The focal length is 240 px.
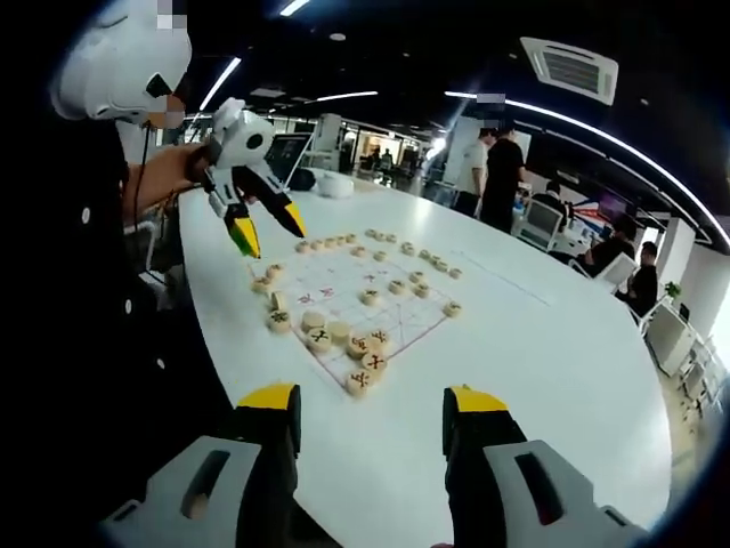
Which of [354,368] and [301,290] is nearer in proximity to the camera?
[354,368]

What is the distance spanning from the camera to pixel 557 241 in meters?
2.17

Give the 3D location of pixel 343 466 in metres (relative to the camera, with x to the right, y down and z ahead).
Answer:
(-0.022, 0.146, 0.140)

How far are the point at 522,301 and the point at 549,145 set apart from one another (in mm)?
4948

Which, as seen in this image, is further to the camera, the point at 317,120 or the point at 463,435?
the point at 317,120

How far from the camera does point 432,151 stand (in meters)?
4.57

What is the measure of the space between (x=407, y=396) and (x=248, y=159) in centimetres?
33.0

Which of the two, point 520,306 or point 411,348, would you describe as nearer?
point 411,348

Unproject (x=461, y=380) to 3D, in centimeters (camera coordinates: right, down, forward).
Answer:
(9.9, 11.7, 23.7)

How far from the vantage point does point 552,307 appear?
43.2cm

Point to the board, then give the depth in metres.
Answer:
(333,282), 0.367 metres

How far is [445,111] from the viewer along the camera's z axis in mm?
4045

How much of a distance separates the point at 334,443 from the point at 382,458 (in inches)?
1.59

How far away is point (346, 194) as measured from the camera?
0.89 m

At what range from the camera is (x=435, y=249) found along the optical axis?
58.4 cm

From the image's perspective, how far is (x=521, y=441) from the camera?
2.10 inches

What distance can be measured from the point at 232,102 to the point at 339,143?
573.2cm

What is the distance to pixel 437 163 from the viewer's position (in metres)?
4.57
